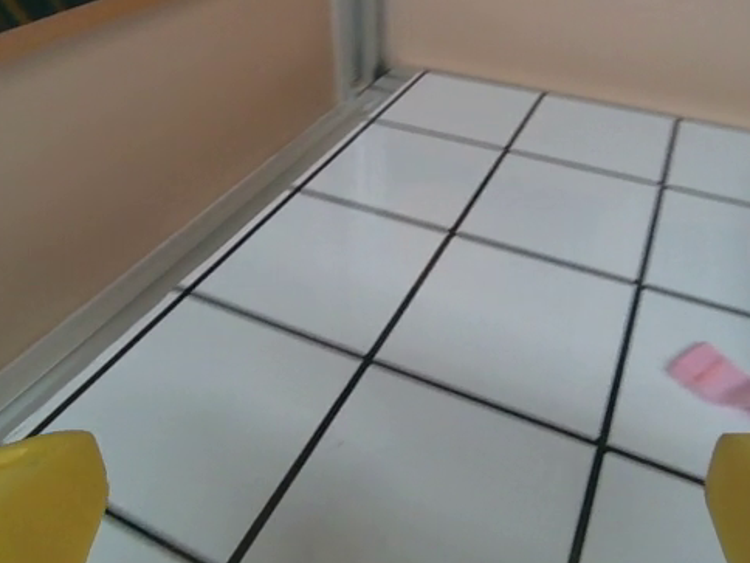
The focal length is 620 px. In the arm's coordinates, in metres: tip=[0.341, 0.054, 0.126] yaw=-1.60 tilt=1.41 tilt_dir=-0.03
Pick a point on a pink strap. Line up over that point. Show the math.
Pink strap: pixel (749, 393)
Spot straight below the gripper: below the image
Offset right in the image ≈ 0.142 m
Offset up in the image ≈ 0.109 m
Image right, in the arm's axes = (cos(yaw), sin(yaw)) = (cos(-1.60), sin(-1.60)) = (-0.029, -1.000)
Image up, in the arm's axes = (-sin(yaw), cos(yaw)) = (1.000, -0.029)
Move = offset right × image right + offset up × image up = 0.142 × (-0.029, -1.000) + 0.109 × (1.000, -0.029) = (0.105, -0.145) m
Goal = tip + move = (0.341, 0.054) + (0.105, -0.145) = (0.446, -0.091) m
Length of the move = √(0.105² + (-0.145)²) = 0.179 m
Lined up to begin with (within 0.02 m)? 0.179 ≥ 0.02, so no
